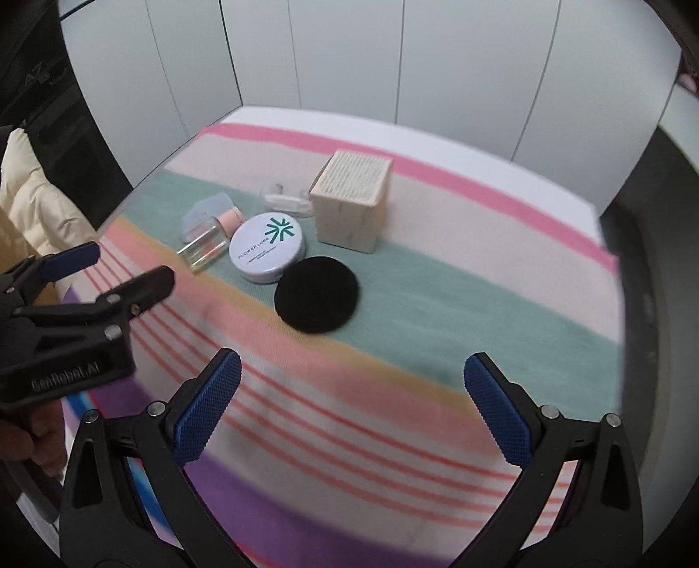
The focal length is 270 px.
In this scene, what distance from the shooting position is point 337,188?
16.1cm

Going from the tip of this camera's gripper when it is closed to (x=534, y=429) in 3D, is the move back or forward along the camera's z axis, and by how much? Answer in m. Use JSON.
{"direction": "back", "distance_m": 0.076}

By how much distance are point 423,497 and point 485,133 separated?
99.7 centimetres

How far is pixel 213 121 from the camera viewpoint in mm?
1089

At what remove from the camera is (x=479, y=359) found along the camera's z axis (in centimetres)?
9.5

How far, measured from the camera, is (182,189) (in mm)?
246

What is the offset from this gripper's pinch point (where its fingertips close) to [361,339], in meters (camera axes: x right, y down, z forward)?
(0.005, 0.003, 0.034)

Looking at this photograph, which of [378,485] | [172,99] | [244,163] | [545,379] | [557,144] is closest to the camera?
[378,485]

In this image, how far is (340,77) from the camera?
85.1cm

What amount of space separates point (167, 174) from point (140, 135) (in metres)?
0.96

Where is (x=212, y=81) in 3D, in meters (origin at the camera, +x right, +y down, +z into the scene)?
(-0.677, -0.951, 0.934)

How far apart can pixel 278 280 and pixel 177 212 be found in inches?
5.90

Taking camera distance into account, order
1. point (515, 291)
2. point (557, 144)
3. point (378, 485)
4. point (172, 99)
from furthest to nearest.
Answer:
point (172, 99)
point (557, 144)
point (515, 291)
point (378, 485)

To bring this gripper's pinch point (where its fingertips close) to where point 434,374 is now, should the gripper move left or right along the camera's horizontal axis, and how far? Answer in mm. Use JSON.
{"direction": "right", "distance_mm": 50}

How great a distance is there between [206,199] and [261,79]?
47.87 inches

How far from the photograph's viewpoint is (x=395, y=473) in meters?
0.12

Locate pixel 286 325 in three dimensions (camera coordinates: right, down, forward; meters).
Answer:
(-0.041, 0.032, 0.169)

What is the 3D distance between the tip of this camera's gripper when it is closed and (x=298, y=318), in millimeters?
50

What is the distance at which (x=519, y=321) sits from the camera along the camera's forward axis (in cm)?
16.4

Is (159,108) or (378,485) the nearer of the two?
(378,485)

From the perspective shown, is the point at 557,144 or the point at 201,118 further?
the point at 201,118

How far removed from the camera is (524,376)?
14.4 centimetres

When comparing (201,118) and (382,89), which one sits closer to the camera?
(382,89)

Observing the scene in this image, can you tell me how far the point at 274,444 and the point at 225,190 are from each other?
0.747ft

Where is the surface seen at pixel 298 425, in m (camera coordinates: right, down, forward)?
(-0.031, 0.087, 0.137)

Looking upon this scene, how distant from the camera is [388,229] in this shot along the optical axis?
20.6cm

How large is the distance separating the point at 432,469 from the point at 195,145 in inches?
16.82
